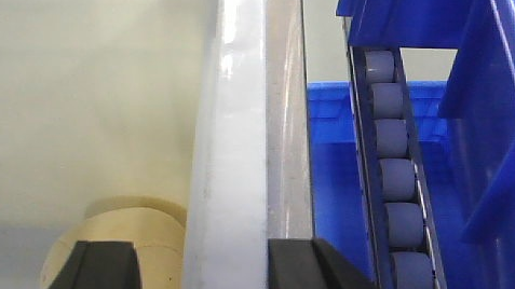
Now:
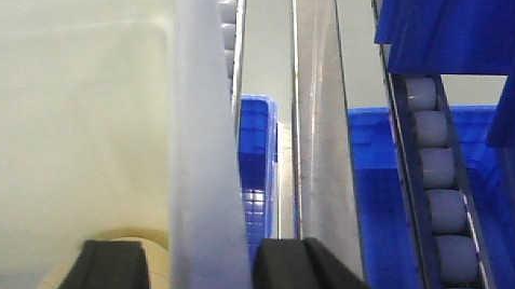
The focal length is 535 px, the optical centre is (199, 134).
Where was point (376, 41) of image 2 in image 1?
[338, 14]
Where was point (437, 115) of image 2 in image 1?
[394, 87]
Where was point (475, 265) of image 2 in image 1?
[421, 230]
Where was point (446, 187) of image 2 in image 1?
[398, 156]
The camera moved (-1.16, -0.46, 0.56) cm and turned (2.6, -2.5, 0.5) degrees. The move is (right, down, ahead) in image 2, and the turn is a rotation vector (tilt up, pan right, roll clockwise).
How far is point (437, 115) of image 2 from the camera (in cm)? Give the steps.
Match in image 1: (394, 87)
Lens distortion: small
Without the rotation = (394, 87) rotated by (-2.6, 2.5, -0.5) degrees = (420, 109)
Disparity in x = 420 - 437 = -17 px
Pixels from centre = 420 - 199 = 221 px
Depth = (focal length * move right - pixels from centre * move ahead) / disparity = (535 * (-1.16) - 221 * 0.56) / (-17) = (-620.6 - 123.76) / (-17) = -744.36 / (-17) = 43.8 cm
